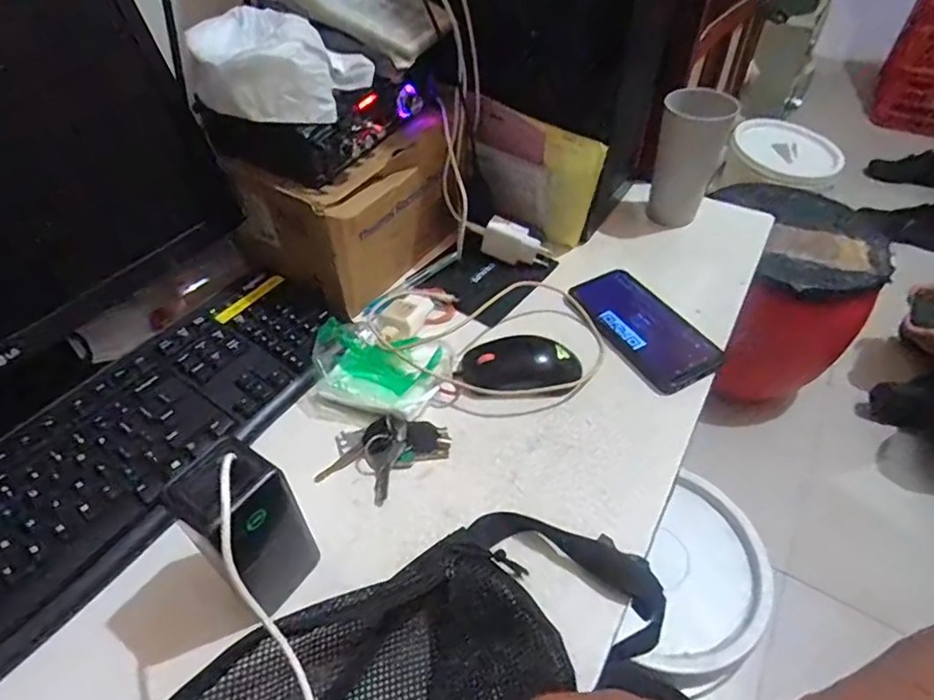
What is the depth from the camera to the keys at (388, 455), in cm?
47.0
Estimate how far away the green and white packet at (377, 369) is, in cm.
52.0
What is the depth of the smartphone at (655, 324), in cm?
56.9
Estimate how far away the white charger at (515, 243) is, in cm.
64.3
